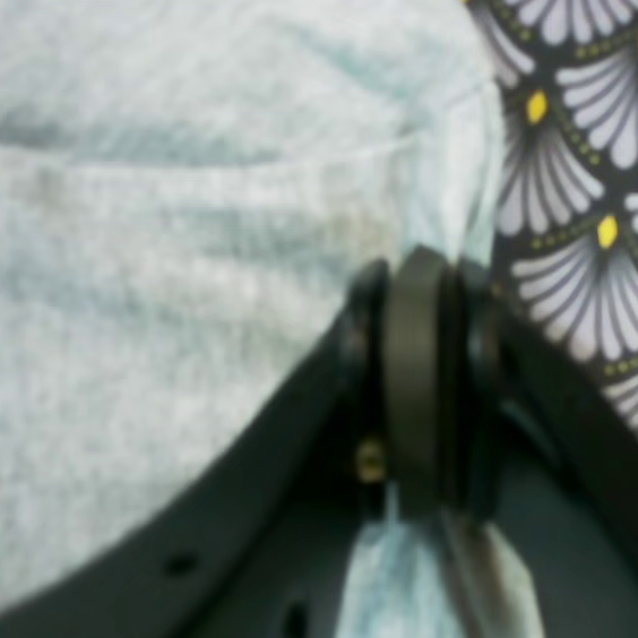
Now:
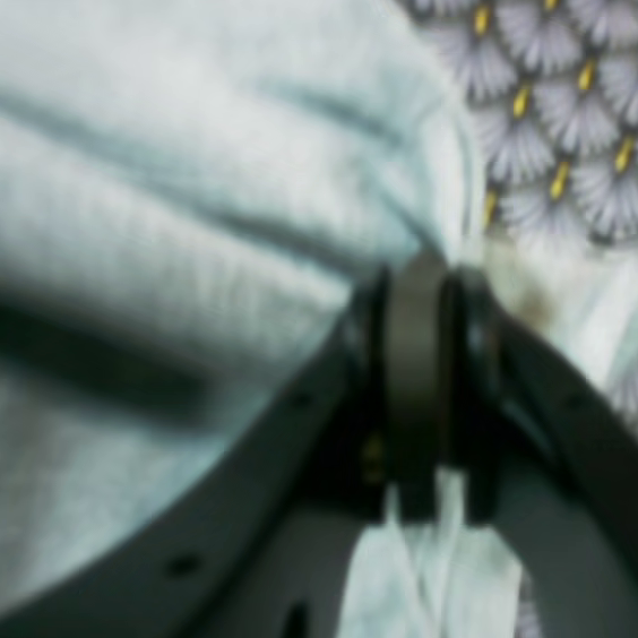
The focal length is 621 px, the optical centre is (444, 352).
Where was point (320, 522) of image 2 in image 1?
on the gripper
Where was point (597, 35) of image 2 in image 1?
[586, 350]
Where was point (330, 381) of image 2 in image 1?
on the gripper
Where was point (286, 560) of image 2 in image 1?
on the gripper
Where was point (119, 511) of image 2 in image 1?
out of view
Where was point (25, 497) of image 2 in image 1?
out of view
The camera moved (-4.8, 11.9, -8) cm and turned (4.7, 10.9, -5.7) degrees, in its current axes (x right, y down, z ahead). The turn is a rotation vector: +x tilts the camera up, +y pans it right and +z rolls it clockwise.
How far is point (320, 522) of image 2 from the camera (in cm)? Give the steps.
Same point in image 1: it moves with the camera, so can't triangulate
Depth by eye ≈ 7.9 cm
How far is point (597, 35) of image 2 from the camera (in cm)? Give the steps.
Same point in image 1: (586, 350)
Lens distortion: small
Corrected for the turn = (586, 350) rotated by (-4.7, -10.9, 5.7) degrees = (463, 409)
Disparity in y = 409 - 35 = 374 px
Pixels from centre = 409 - 352 = 57 px
Depth = (focal length · move down - pixels from centre · move ahead) / disparity = (621 · 11.9 - 57 · (-8)) / 374 = (7389.9 - (-456)) / 374 = 7845.9 / 374 = 21.0 cm
